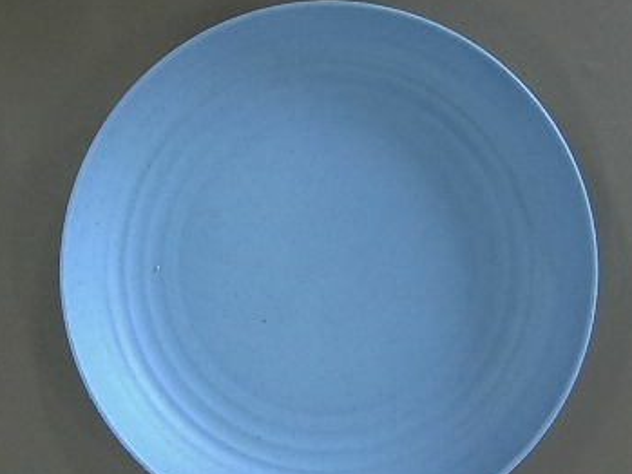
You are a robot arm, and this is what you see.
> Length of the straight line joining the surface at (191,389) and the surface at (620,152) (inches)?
They're about 8.7 inches apart.
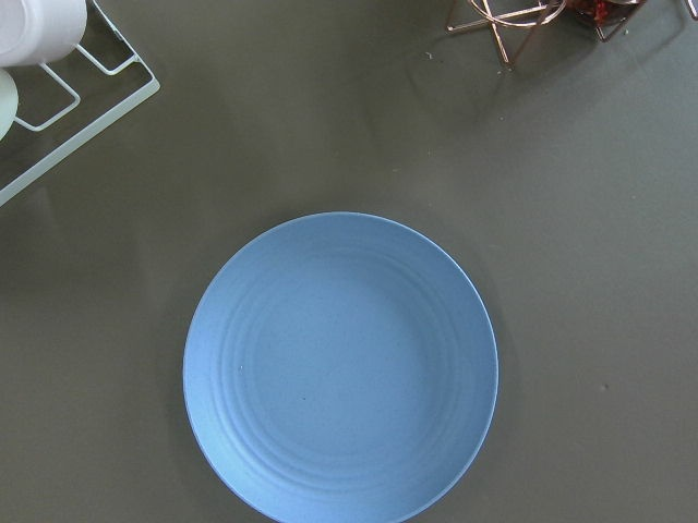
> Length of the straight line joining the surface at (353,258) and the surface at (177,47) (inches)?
They're about 9.1 inches apart.
